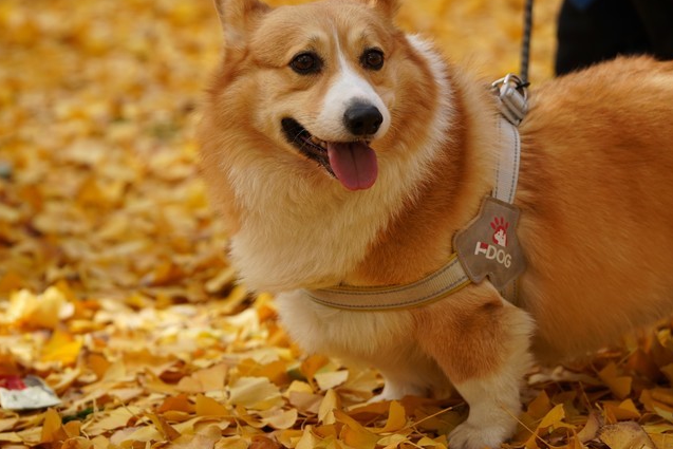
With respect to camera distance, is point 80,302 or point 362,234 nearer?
point 362,234

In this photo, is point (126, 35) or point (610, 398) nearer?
point (610, 398)

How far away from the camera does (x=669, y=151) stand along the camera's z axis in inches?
103

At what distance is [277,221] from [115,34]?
4.66m

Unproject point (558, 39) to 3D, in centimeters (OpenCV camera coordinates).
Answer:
(87, -73, 426)

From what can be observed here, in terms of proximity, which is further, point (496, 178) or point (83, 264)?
point (83, 264)

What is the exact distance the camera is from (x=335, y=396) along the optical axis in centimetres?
286

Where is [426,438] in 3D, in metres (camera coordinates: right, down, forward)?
(0.21, 0.51, 2.61)

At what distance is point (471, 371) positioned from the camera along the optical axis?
2564 mm

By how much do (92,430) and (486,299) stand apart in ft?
3.46

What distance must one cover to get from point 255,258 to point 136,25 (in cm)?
472

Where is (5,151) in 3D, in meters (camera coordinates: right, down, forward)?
(-1.51, -0.34, 5.13)

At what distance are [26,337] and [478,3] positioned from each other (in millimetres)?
4195

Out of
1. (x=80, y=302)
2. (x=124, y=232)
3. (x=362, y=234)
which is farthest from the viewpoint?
(x=124, y=232)

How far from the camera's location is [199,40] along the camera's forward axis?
6755 mm

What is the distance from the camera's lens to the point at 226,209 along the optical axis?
105 inches

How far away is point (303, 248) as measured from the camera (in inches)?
101

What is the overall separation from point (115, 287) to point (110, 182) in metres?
1.01

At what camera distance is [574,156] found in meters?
2.64

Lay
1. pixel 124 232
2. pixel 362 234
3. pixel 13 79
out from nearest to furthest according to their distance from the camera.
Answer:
pixel 362 234, pixel 124 232, pixel 13 79

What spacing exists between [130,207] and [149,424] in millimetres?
1854

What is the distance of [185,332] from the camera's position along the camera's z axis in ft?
11.5

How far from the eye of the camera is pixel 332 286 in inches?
102
